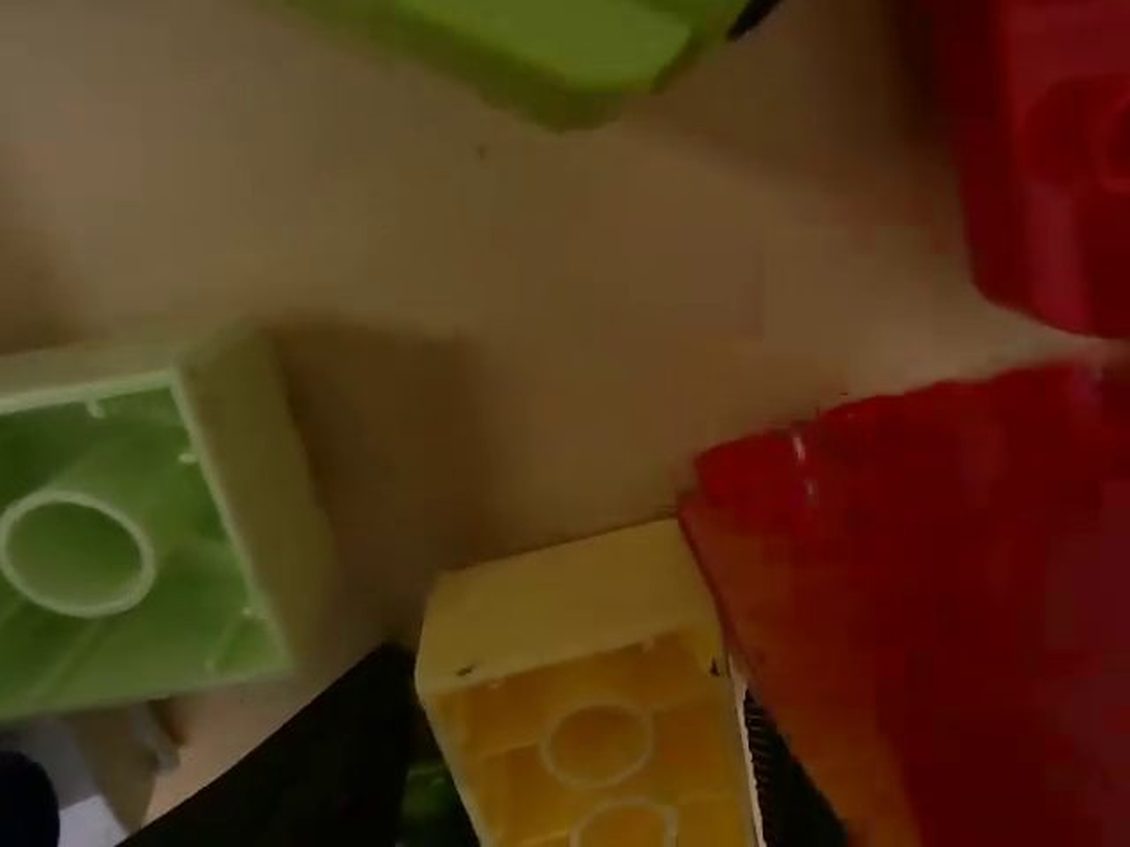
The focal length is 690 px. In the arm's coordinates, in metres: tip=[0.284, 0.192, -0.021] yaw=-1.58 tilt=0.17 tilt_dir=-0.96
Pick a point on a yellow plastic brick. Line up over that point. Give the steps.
Yellow plastic brick: pixel (592, 708)
Spot straight below the gripper: (583, 680)
Offset right in the picture: about -0.001 m
Offset up in the picture: about 0.008 m, after correcting for the viewing angle (in raw pixels, the point is below the landing spot)
Picture right, in the arm's axes = (cos(yaw), sin(yaw)) = (cos(-1.58), sin(-1.58)) = (-0.009, -1.000)
Picture up, in the arm's axes = (-sin(yaw), cos(yaw)) = (1.000, -0.009)
Move = offset right * picture right + offset up * picture up = -0.001 * (-0.009, -1.000) + 0.008 * (1.000, -0.009) = (0.008, 0.001) m
New position = tip + move = (0.284, 0.192) + (0.008, 0.001) = (0.292, 0.193) m
Length of the move = sqrt(0.008^2 + 0.001^2) = 0.008 m
Lined up to begin with (within 0.02 m)? 0.008 < 0.02, so yes
